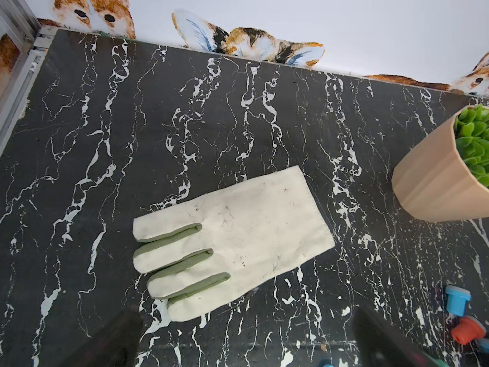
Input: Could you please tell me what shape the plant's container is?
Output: It is a rounded cup shape that narrows towards its base.
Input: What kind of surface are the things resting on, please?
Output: A black, white-veined marble-patterned surface
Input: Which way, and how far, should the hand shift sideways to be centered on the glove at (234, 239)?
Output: 2.0 cm to the left
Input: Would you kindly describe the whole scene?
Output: A white glove with green strips between its fingers lies flat on a dark, marble-patterned surface. To the right is a peach-coloured pot with a green plant, and a few small blue and red objects sit near the lower right corner. Along the top is a white backdrop with pictures of animals, partly cut off by the edge of the photo.
